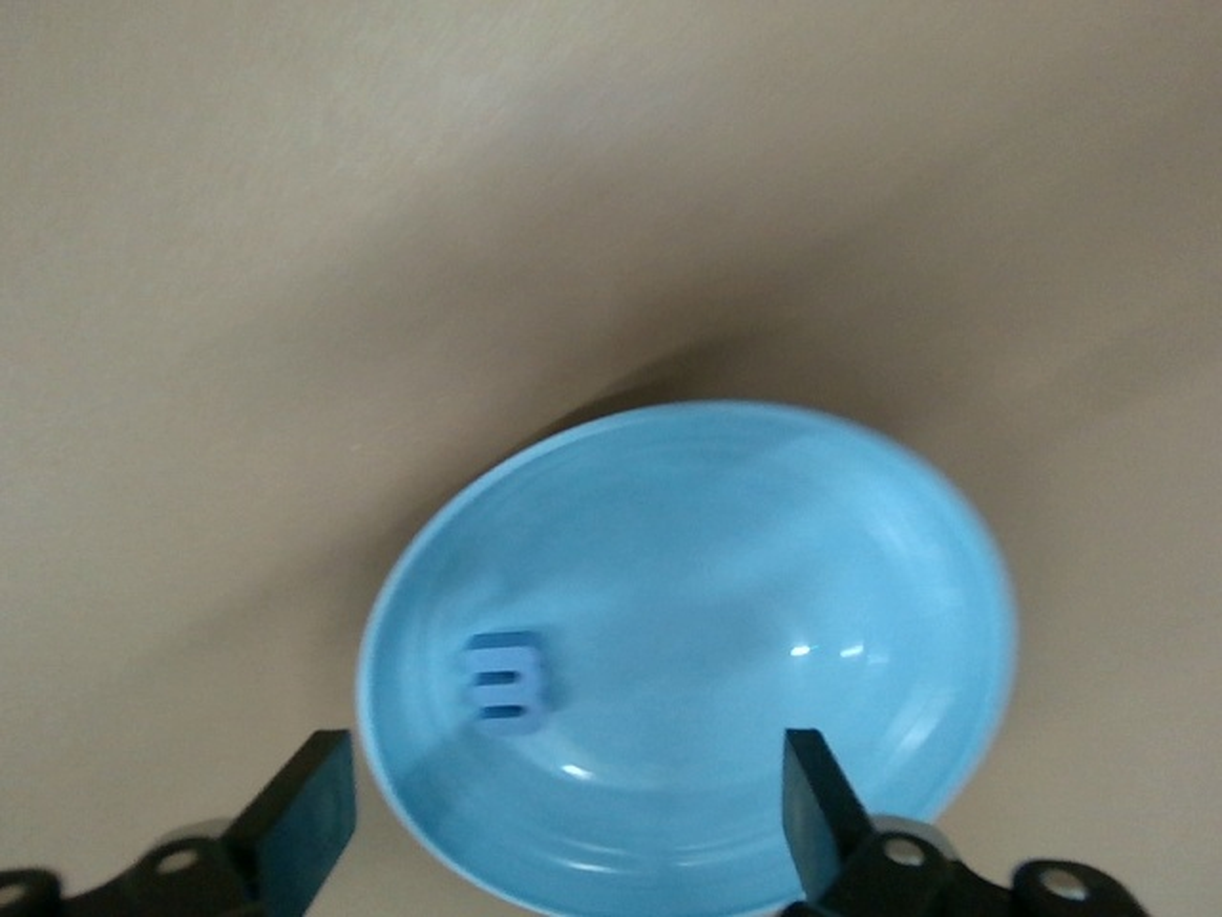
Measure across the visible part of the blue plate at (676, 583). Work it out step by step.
True size ≈ 19.3 cm
Edges: (361, 659), (1012, 659)
Size in the image = 1012 − 361 = 651 px
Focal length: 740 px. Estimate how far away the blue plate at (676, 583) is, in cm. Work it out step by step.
Depth = focal length × true size / size in the image = 740 × 19.3 / 651 = 21.9 cm
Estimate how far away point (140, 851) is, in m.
0.257
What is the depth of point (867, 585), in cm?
23.3
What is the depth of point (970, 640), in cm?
23.0
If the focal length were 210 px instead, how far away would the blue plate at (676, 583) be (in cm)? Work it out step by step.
Depth = focal length × true size / size in the image = 210 × 19.3 / 651 = 6.2 cm
